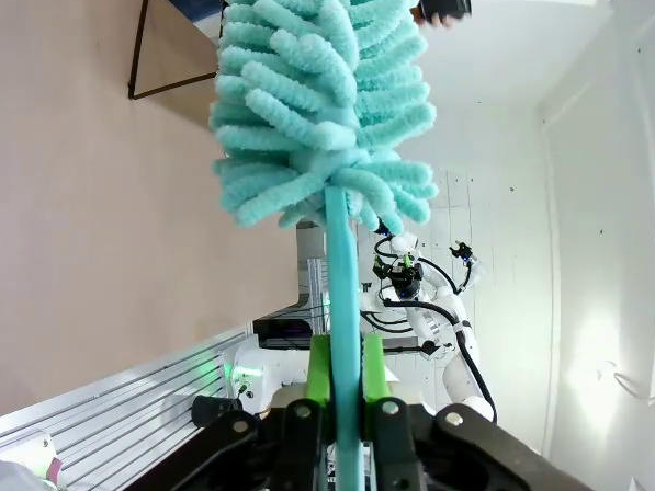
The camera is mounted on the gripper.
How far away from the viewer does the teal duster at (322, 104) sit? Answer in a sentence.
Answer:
The range from the camera to the teal duster at (322, 104) is 0.4 feet.
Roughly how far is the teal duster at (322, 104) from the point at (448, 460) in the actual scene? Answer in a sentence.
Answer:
A string stretched from the teal duster at (322, 104) to the point at (448, 460) would measure 0.4 feet.
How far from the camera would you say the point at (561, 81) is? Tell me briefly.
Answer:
The point at (561, 81) sits 9.3 feet from the camera.
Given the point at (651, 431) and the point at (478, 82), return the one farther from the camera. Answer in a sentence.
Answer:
Comparing the point at (478, 82) and the point at (651, 431), the more distant object is the point at (478, 82).
